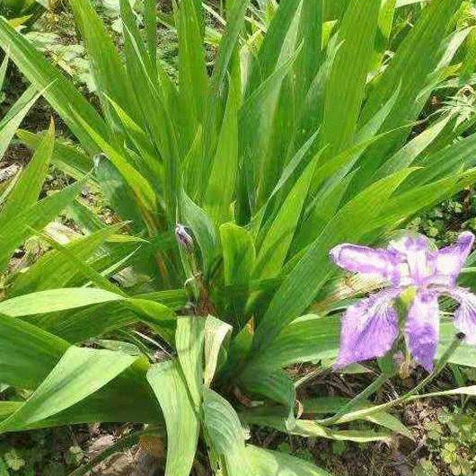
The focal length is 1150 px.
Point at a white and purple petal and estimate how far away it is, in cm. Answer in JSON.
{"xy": [423, 328], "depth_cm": 58.8}
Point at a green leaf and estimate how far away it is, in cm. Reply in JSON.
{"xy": [319, 260], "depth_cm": 75.1}
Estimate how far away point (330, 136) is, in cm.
86.6
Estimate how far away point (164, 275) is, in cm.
85.8
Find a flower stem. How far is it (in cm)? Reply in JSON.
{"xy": [411, 392], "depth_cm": 67.0}
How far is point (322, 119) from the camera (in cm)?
86.4
